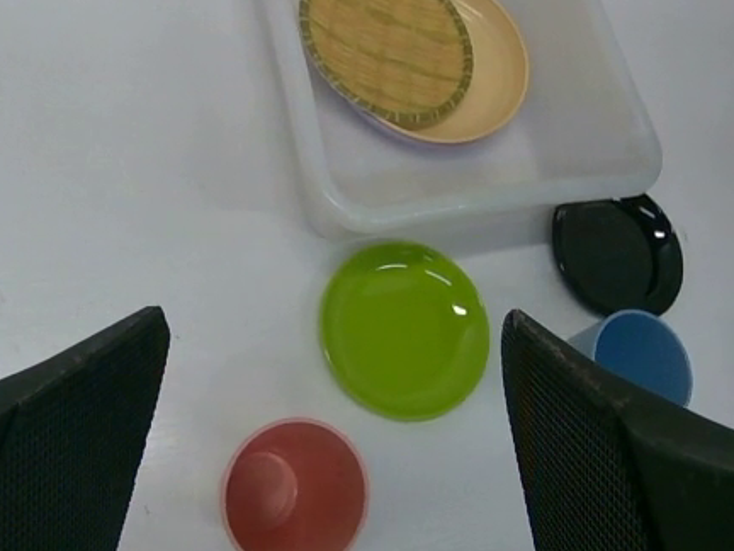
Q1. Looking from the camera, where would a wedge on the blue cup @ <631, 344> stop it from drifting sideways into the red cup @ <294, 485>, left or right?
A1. left

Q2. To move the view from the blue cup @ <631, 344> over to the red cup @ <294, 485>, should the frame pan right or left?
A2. left

